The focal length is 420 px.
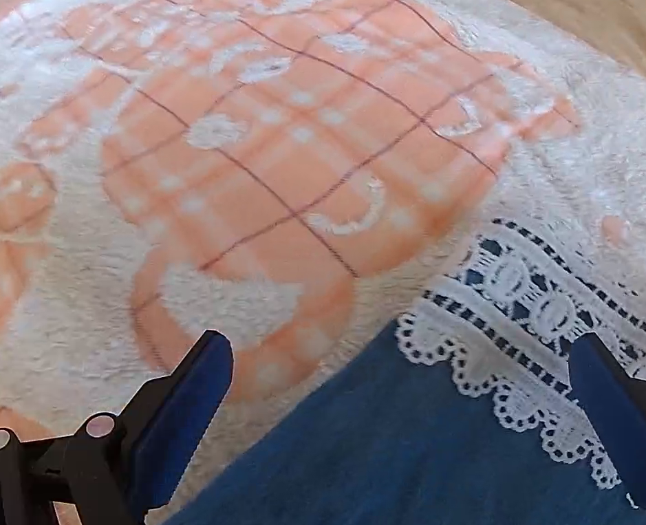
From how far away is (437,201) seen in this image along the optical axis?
6.50 inches

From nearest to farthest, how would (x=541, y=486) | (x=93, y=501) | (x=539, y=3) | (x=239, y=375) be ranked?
(x=93, y=501), (x=541, y=486), (x=239, y=375), (x=539, y=3)

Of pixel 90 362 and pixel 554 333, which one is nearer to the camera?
pixel 554 333

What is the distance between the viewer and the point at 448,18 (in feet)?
0.723

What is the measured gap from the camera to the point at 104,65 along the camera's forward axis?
8.85 inches

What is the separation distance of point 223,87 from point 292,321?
13.0 centimetres

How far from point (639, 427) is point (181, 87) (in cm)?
23.9

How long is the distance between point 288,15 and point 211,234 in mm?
153

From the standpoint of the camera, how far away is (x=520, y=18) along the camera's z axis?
237mm

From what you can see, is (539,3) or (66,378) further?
(539,3)

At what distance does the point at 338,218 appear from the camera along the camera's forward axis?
6.49 inches

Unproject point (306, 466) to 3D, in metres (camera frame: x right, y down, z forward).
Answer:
(-0.007, 0.060, 0.114)

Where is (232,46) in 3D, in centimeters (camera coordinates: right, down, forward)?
(-5.7, -12.2, 21.8)

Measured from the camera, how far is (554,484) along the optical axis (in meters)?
0.101

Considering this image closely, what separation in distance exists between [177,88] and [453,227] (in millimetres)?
161

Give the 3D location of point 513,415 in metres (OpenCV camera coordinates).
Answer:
(0.054, 0.047, 0.110)

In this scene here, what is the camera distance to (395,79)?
19.8 centimetres

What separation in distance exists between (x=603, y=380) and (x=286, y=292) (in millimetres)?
107

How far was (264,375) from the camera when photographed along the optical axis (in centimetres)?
13.9

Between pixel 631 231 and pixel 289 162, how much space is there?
157 millimetres

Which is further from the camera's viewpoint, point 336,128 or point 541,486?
point 336,128

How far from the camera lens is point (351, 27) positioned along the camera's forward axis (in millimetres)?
217

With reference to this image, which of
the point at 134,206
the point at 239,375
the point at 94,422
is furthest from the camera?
the point at 134,206
